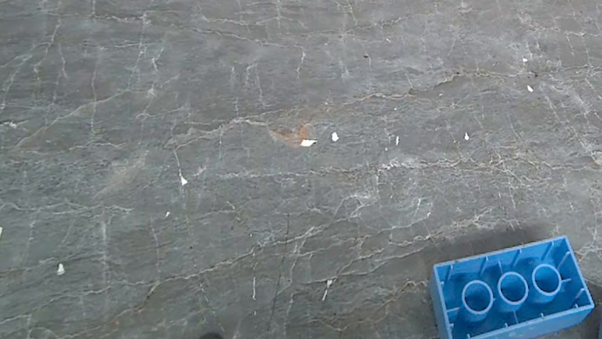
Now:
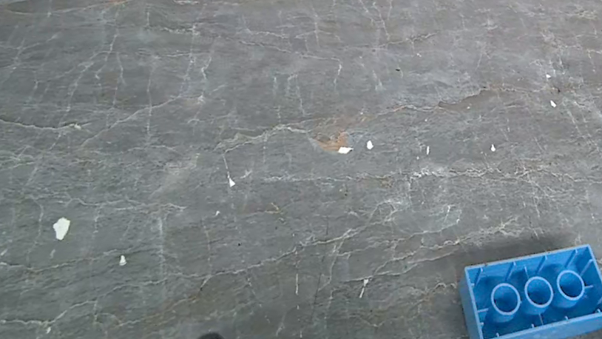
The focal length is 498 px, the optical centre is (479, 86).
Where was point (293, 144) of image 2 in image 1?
[251, 138]
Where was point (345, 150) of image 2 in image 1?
[308, 143]
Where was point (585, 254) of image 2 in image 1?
[562, 247]
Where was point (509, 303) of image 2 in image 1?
[482, 301]
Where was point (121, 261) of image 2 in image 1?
[59, 270]
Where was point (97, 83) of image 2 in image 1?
[35, 77]
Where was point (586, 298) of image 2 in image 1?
[564, 293]
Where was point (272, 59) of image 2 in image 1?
[230, 48]
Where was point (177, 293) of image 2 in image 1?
[122, 302]
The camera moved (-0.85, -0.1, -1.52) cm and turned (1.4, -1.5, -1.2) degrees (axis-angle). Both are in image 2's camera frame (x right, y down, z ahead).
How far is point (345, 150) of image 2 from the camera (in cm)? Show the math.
Match in image 1: (308, 143)
Lens distortion: small
With the camera's turn undone = (308, 143) rotated by (-1.4, 1.5, 1.2) degrees = (321, 151)
Parallax in x = 321 - 345 = -24 px
Pixels from centre = 321 - 479 = -158 px
Depth = (focal length × move right - pixels from centre × move ahead) / parallax = (498 × (-0.85) - (-158) × (-1.52)) / (-24) = (-423.3 - 240.16) / (-24) = -663.46 / (-24) = 27.6 cm
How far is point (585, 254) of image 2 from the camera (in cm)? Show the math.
Match in image 1: (562, 247)
Lens distortion: small, but non-square pixels can throw off triangulation
Estimated depth ≈ 24.4 cm
